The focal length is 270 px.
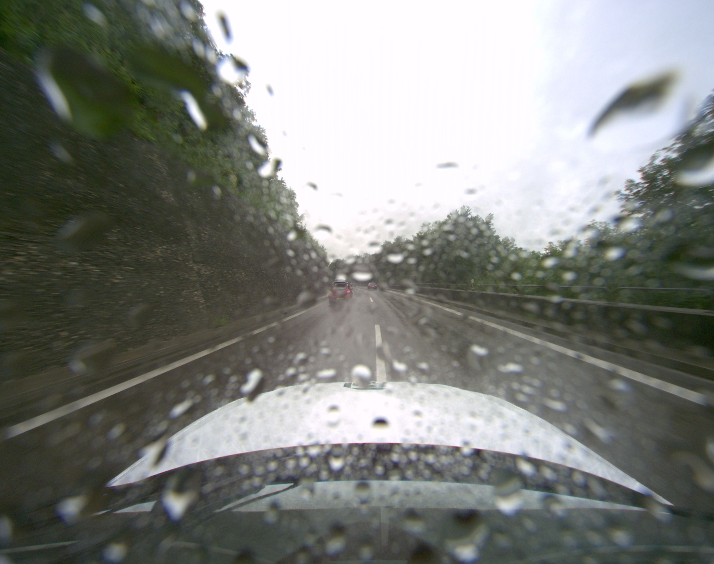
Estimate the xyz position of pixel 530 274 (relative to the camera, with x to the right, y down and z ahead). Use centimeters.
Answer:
(1346, -43, 2136)

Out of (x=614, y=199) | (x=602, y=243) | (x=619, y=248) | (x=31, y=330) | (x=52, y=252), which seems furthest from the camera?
(x=602, y=243)

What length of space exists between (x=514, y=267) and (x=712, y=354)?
839 inches

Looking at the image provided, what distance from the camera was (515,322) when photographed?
9.15m

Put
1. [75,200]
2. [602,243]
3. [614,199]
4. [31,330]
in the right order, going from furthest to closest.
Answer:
[602,243], [614,199], [75,200], [31,330]

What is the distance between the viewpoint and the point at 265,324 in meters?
10.0

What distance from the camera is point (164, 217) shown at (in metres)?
8.31

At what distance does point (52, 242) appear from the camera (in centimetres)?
509

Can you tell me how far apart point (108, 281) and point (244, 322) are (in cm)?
457

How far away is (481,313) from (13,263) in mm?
13566

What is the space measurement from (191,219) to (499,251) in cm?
3292

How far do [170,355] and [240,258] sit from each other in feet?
23.5

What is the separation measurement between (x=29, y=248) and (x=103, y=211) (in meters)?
1.94

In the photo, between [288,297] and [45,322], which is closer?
[45,322]

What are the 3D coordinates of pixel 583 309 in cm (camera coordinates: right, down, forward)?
(593, 77, 715)

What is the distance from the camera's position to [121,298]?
602cm

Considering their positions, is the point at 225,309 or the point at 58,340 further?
the point at 225,309

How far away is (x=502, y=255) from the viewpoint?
31497 millimetres

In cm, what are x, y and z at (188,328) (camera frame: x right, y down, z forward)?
(-511, 140, 785)

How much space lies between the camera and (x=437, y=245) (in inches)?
1451

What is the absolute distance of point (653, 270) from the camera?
10.3 m

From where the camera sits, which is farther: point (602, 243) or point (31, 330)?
point (602, 243)

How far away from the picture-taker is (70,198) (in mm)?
5629
